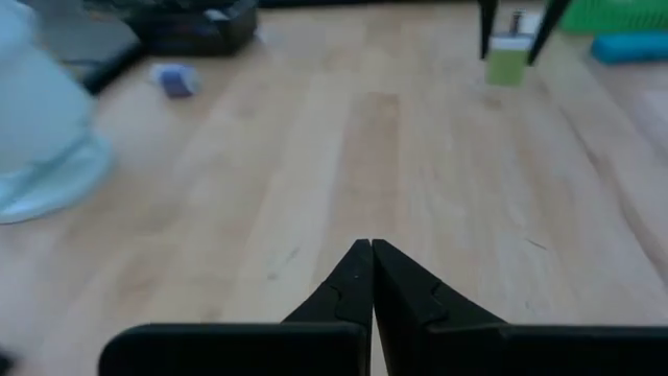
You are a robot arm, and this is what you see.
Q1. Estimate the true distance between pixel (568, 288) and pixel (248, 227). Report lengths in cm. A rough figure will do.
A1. A straight line from pixel (568, 288) to pixel (248, 227) would be 19 cm long.

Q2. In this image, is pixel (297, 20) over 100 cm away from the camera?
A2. no

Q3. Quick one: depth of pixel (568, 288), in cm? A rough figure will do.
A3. Seen from the camera, pixel (568, 288) lies at a depth of 18 cm.

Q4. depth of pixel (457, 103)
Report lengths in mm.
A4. The distance between the lens and pixel (457, 103) is 309 mm.

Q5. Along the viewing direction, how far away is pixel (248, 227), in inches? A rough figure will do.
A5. Pixel (248, 227) is at a depth of 9 in.

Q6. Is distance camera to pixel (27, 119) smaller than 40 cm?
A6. yes

